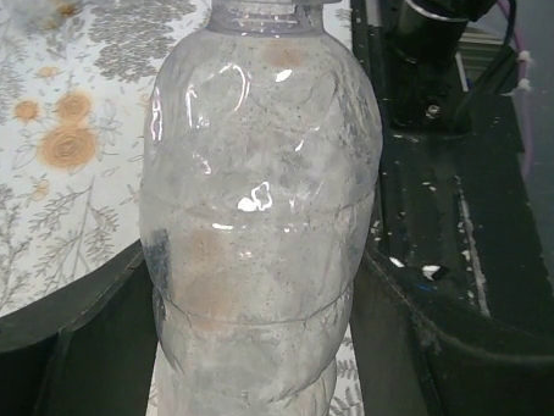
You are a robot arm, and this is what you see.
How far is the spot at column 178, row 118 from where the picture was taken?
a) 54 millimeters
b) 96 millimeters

b

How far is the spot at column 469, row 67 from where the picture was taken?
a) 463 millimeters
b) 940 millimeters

a

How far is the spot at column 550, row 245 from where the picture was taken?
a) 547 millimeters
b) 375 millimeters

b

